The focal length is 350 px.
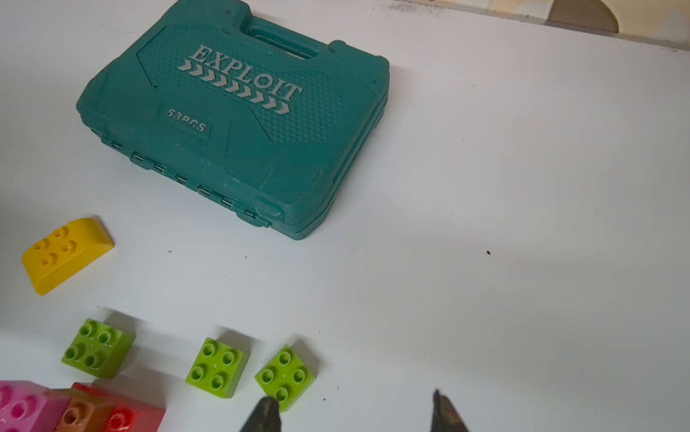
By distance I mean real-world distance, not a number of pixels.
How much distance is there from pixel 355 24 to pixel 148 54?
0.25 metres

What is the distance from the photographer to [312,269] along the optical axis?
31.4 centimetres

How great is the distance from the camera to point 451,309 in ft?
0.98

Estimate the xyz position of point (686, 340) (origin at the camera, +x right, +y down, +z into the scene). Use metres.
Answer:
(0.296, 0.101, 0.290)

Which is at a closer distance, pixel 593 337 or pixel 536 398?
pixel 536 398

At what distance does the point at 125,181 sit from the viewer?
35.2cm

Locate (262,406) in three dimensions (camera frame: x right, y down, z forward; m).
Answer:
(-0.021, 0.045, 0.088)

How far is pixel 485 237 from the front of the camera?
0.33 metres

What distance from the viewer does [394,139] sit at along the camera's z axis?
1.243 ft

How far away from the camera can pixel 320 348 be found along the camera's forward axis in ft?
0.93

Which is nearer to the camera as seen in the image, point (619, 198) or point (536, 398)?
point (536, 398)

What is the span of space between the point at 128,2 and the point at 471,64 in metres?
0.46

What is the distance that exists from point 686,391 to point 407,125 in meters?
0.33

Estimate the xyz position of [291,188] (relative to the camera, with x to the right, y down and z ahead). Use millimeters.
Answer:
(-44, -21, 290)

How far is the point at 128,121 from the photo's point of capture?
317 millimetres

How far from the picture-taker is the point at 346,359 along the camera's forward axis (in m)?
0.28

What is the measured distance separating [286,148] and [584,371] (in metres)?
0.30

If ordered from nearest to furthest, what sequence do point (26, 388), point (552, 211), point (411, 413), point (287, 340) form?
1. point (26, 388)
2. point (411, 413)
3. point (287, 340)
4. point (552, 211)

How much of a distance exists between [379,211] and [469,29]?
29.1 centimetres

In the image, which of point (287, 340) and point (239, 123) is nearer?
point (287, 340)

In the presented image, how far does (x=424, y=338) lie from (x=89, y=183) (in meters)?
0.35

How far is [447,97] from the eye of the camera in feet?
1.34

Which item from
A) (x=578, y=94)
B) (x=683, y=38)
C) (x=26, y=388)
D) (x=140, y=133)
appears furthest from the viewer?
(x=683, y=38)
